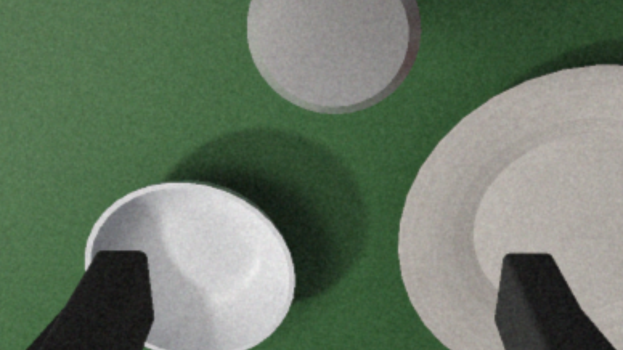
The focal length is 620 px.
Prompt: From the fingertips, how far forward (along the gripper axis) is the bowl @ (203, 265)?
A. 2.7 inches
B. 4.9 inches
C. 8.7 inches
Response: C. 8.7 inches

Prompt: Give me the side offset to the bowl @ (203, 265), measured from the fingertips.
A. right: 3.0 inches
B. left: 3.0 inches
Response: B. left: 3.0 inches

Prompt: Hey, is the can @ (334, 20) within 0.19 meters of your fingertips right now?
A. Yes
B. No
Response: A. Yes

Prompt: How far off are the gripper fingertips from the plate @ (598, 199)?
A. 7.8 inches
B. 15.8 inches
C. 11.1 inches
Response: C. 11.1 inches

